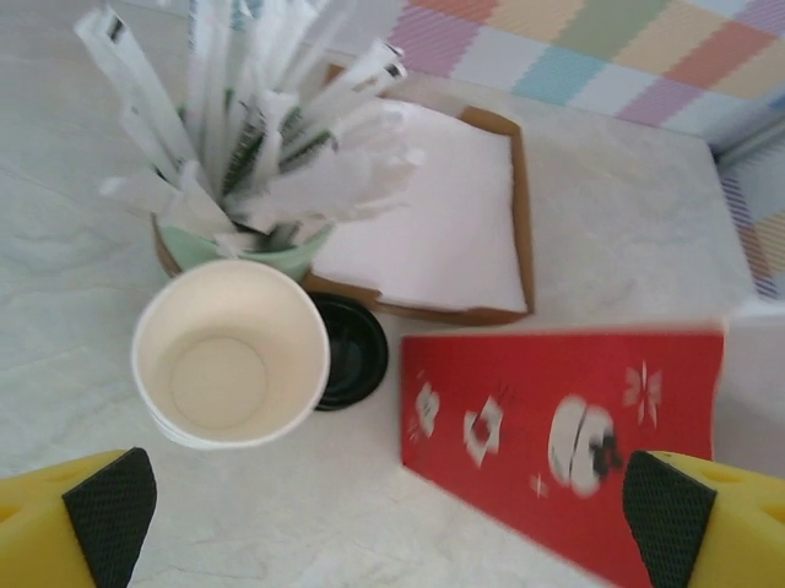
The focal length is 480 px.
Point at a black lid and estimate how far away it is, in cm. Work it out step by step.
Location: (358, 342)
Edges: (348, 298), (353, 404)
Apparent size = sqrt((353 - 348)^2 + (404 - 298)^2) = 106 px
True size ≈ 8.3 cm
Distance from the camera = focal length * true size / apparent size = 480 * 8.3 / 106 = 37.6 cm
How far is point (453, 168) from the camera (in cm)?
46.5
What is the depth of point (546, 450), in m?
0.226
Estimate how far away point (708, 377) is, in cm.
15.8
